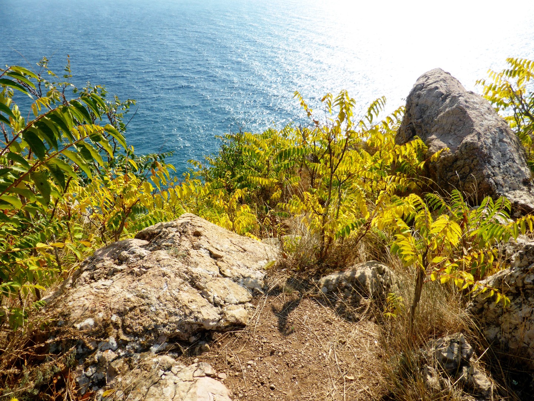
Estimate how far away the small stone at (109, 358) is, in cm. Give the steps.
Opposite edges: (98, 362), (115, 352)
Physical span ≈ 15.9 cm
Span in pixels = √((115 − 98)² + (362 − 352)²) = 20 px
Focal length ≈ 330 px
Depth = focal length × physical span ÷ span in pixels = 330 × 15.9 ÷ 20 = 262.4 cm
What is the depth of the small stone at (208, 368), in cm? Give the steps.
Opposite edges: (199, 362), (214, 375)
Physical span ≈ 17.4 cm
Span in pixels = √((214 − 199)² + (375 − 362)²) = 20 px
Depth = focal length × physical span ÷ span in pixels = 330 × 17.4 ÷ 20 = 287.1 cm
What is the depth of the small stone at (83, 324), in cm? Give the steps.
Opposite edges: (76, 328), (94, 319)
Physical span ≈ 16.5 cm
Span in pixels = √((94 − 76)² + (328 − 319)²) = 20 px
Depth = focal length × physical span ÷ span in pixels = 330 × 16.5 ÷ 20 = 272.2 cm
